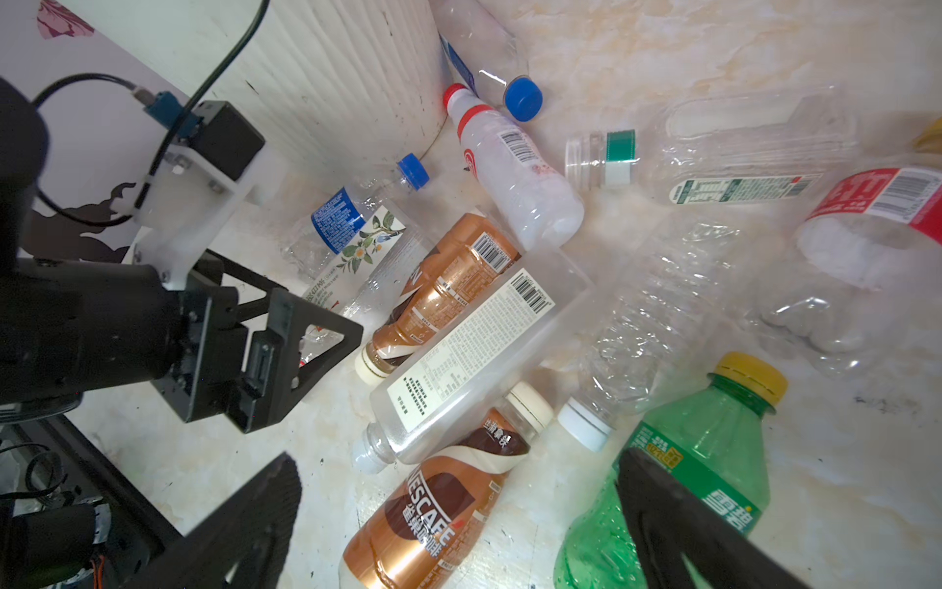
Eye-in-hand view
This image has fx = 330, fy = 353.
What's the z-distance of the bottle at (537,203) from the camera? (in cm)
around 23.8 cm

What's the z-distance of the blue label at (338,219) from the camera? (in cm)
around 30.4 cm

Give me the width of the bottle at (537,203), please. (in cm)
around 5.0 cm

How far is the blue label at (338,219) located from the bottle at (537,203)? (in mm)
around 180 mm

